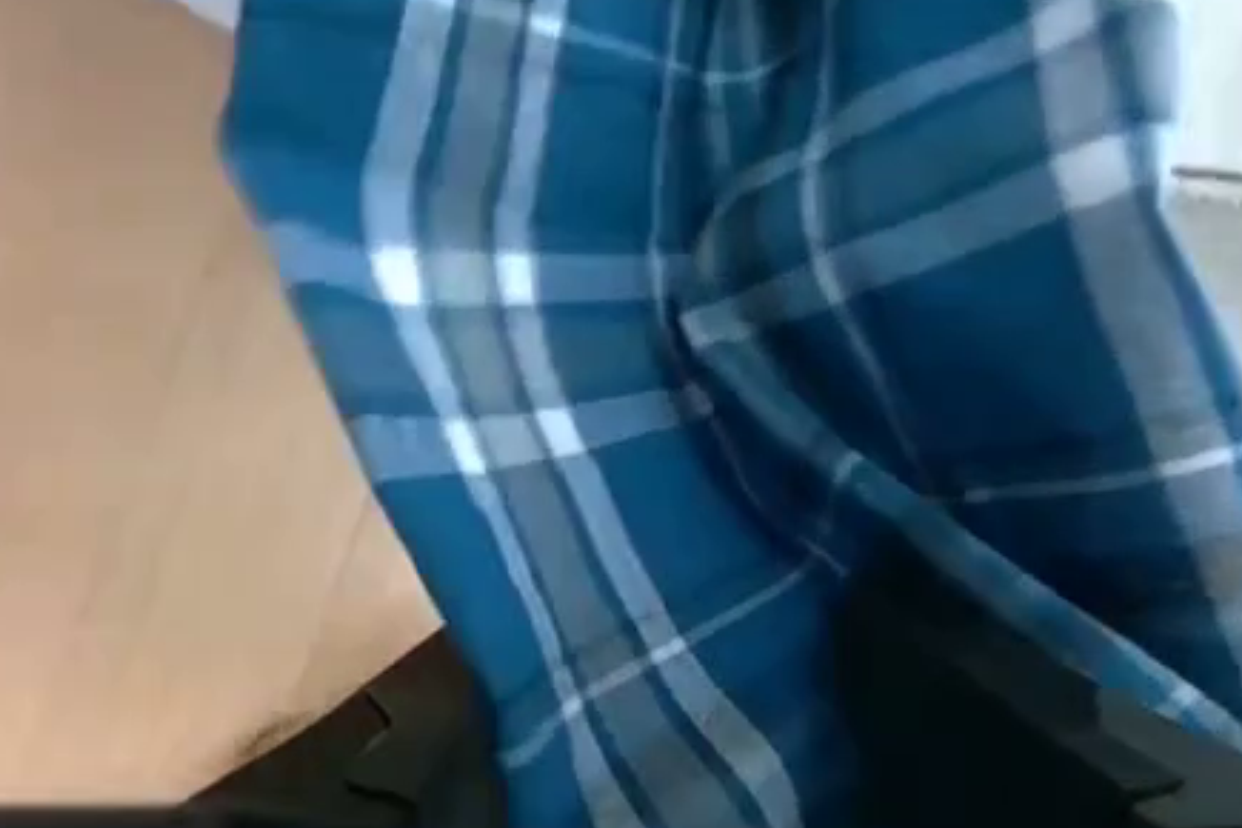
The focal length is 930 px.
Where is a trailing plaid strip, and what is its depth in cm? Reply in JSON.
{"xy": [718, 529], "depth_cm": 10.2}
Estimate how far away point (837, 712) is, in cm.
10.1
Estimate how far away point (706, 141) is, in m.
0.101
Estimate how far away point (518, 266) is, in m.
0.093
